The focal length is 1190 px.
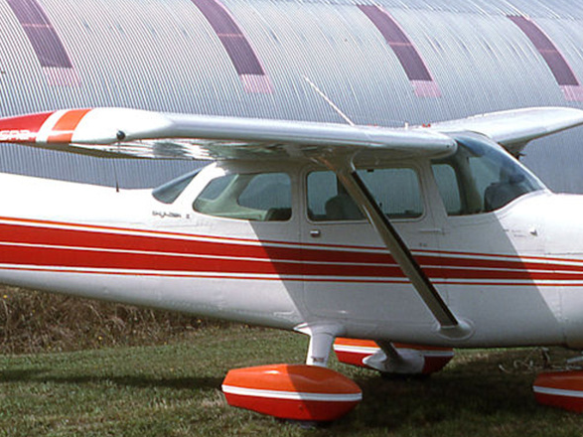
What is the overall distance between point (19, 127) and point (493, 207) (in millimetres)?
3586

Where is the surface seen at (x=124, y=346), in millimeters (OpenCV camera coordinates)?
(-2000, 1532, 14109)

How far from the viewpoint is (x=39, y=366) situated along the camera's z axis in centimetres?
1161

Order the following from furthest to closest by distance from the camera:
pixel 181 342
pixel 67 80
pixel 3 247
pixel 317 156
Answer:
pixel 67 80 → pixel 181 342 → pixel 3 247 → pixel 317 156

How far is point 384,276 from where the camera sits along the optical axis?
8.79 metres

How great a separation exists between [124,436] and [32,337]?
6.16 m

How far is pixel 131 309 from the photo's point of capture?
15.1 meters

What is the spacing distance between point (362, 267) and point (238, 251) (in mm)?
991

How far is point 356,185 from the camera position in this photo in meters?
8.27

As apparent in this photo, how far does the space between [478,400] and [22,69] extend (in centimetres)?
1230

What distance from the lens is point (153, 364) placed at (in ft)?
39.0

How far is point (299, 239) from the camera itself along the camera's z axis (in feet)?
29.5

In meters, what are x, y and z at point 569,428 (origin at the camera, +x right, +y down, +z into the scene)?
(1.91, 1.45, 8.31)

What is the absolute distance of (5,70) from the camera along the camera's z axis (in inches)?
760

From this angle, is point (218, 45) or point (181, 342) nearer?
point (181, 342)

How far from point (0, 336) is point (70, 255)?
4.92m

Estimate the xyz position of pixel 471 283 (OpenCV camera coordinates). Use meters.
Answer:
(1.29, 0.47, 8.65)

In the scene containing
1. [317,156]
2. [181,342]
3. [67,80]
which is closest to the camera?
[317,156]

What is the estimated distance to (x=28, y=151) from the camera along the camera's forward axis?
19275 mm

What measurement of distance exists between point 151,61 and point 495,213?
13.4 meters

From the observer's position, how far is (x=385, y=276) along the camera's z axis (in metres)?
8.79

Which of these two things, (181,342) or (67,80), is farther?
(67,80)

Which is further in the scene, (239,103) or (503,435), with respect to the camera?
(239,103)
